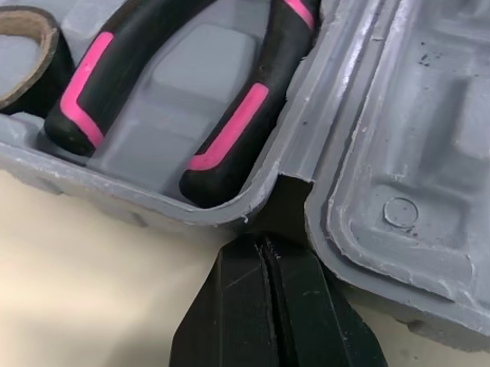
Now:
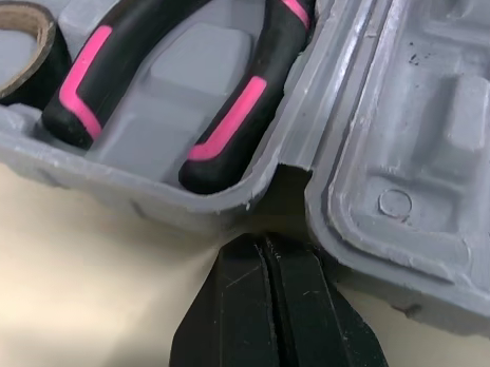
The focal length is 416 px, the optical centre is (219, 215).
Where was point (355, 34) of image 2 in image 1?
[360, 37]
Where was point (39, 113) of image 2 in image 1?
[42, 121]
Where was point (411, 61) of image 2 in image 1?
[421, 62]
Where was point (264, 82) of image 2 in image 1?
[266, 89]
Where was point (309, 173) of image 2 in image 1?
[310, 185]
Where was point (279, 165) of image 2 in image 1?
[279, 176]
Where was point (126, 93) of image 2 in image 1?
[128, 99]
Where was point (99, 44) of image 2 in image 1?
[101, 51]
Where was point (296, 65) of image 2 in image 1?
[299, 71]
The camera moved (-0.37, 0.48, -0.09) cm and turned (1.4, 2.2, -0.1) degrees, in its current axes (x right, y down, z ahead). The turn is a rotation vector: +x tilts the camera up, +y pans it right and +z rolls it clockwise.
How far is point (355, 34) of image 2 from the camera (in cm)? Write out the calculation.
Match in image 1: (360, 37)
Lens distortion: small
Without the rotation = (360, 37) rotated by (-1.4, -2.2, 0.1) degrees = (341, 51)
Disparity in y = 51 − 34 = 17 px
Pixels from centre = 51 − 215 = -164 px
Depth = (focal length × move down − pixels from centre × move ahead) / disparity = (416 × 0.48 − (-164) × (-0.09)) / 17 = (199.68 − 14.76) / 17 = 184.92 / 17 = 10.9 cm
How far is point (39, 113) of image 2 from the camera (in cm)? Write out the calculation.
Match in image 1: (42, 121)
Lens distortion: small
Without the rotation = (42, 121) rotated by (-1.4, -2.2, 0.1) degrees = (24, 130)
Disparity in y = 130 − 113 = 17 px
Pixels from centre = 130 − 215 = -85 px
Depth = (focal length × move down − pixels from centre × move ahead) / disparity = (416 × 0.48 − (-85) × (-0.09)) / 17 = (199.68 − 7.65) / 17 = 192.03 / 17 = 11.3 cm
